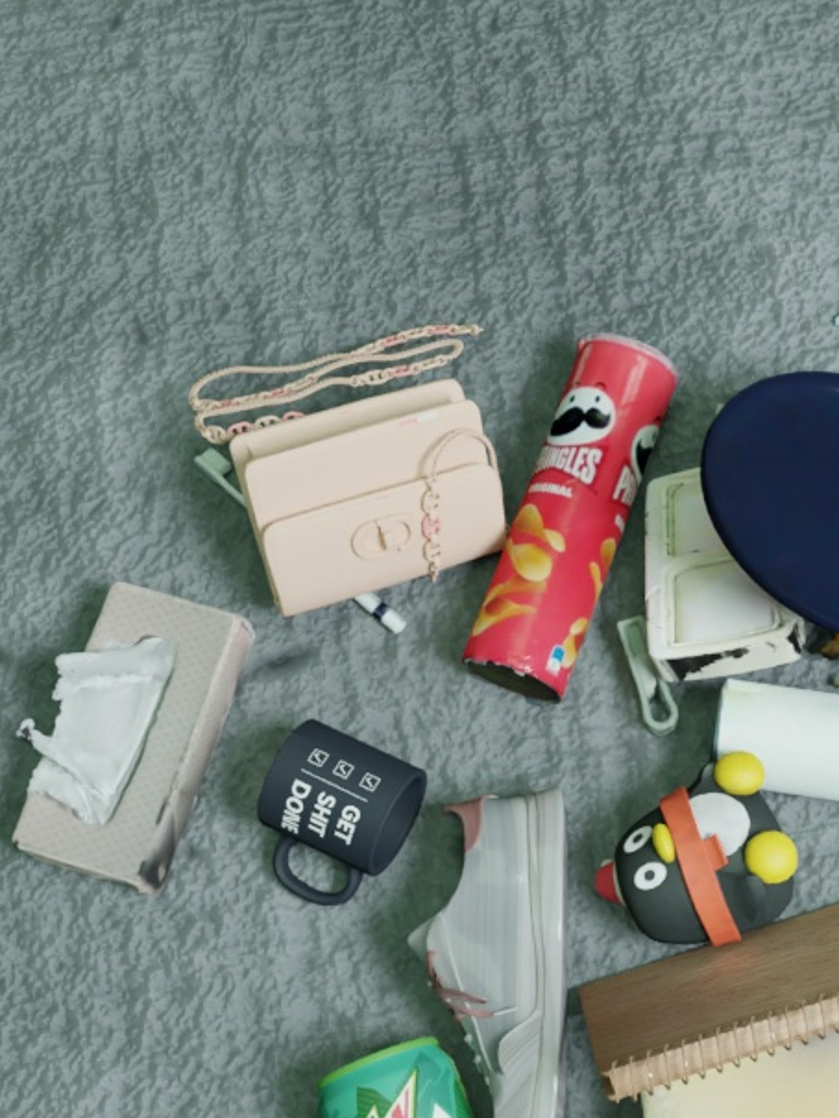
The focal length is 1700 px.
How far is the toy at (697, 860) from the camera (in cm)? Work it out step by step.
Edges: (596, 891), (764, 770)
True span across the view ≈ 12.3 cm
Span in pixels = √((764 - 596)² + (891 - 770)²) = 207 px
Distance from the camera = focal length × true span / span in pixels = 1700 × 12.3 / 207 = 101.0 cm
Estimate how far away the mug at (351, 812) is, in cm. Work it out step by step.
Edges: (369, 744), (294, 894)
True span across the view ≈ 10.2 cm
Span in pixels = √((369 - 294)² + (894 - 744)²) = 168 px
Distance from the camera = focal length × true span / span in pixels = 1700 × 10.2 / 168 = 103.2 cm
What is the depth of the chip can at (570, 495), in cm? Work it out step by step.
Edges: (634, 342), (509, 688)
True span across the view ≈ 23.5 cm
Span in pixels = √((634 - 509)² + (688 - 342)²) = 368 px
Distance from the camera = focal length × true span / span in pixels = 1700 × 23.5 / 368 = 108.6 cm
